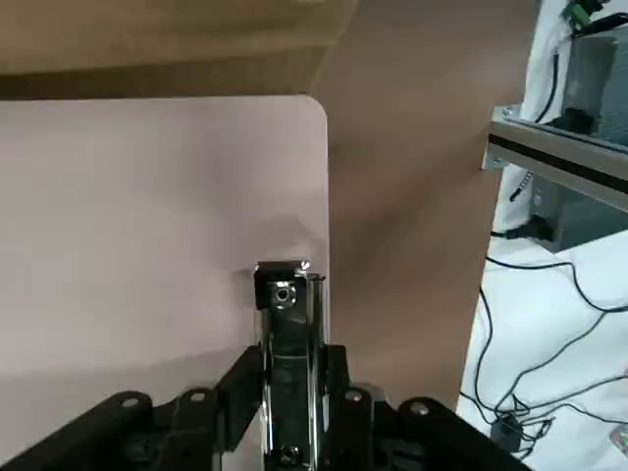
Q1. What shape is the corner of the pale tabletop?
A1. The corner is rounded rather than sharp.

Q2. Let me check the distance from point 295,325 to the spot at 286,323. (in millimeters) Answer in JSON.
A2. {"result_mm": 4}

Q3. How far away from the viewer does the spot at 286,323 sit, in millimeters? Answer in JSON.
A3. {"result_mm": 143}

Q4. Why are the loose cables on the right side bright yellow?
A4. The loose cables on the right are actually black, not yellow.

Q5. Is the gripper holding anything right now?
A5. No, there's nothing visible in the gripper's grasp.

